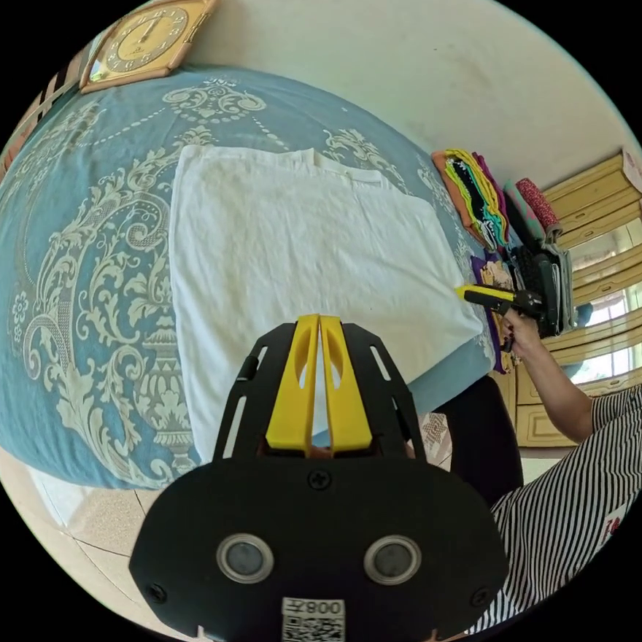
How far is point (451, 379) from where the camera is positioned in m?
0.419

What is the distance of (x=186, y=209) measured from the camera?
0.217 meters

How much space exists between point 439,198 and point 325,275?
76.4 centimetres

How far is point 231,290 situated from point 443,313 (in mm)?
431

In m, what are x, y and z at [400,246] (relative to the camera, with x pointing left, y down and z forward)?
(-0.171, -0.160, 0.409)

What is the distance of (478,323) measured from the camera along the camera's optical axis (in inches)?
18.46

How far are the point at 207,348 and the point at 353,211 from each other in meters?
0.351

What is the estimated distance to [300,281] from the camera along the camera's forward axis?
274 millimetres

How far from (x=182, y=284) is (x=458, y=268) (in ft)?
2.206

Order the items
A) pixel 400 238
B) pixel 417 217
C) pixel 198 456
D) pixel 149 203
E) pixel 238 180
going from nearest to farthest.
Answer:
pixel 198 456, pixel 149 203, pixel 238 180, pixel 400 238, pixel 417 217

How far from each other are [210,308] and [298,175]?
29.6cm

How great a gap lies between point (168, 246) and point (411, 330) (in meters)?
0.404

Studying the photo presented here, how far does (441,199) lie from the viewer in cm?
69.8

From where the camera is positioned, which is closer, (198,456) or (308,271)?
(198,456)

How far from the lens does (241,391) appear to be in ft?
0.247

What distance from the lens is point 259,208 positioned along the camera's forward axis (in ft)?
0.893

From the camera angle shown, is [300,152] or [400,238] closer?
[300,152]

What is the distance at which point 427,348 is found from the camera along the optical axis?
36.2 centimetres

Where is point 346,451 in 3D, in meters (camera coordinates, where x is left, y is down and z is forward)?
(-0.009, 0.043, 0.060)

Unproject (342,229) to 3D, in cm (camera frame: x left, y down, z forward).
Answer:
(-3.8, -16.0, 33.9)

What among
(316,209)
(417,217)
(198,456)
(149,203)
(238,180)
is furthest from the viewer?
(417,217)

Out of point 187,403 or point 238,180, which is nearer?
point 187,403

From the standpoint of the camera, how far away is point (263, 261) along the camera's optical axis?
255mm
